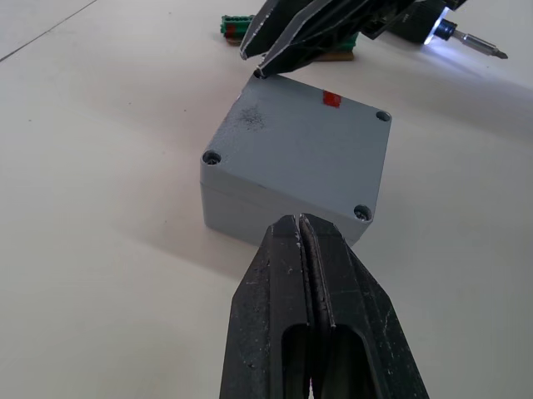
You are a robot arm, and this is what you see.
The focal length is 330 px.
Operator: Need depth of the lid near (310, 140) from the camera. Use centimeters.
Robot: About 14.6 centimeters.
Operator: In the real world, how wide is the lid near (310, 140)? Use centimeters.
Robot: About 7.4 centimeters.
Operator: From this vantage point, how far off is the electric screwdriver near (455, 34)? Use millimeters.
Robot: About 287 millimeters.
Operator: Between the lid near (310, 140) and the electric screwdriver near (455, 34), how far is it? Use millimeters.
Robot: About 237 millimeters.
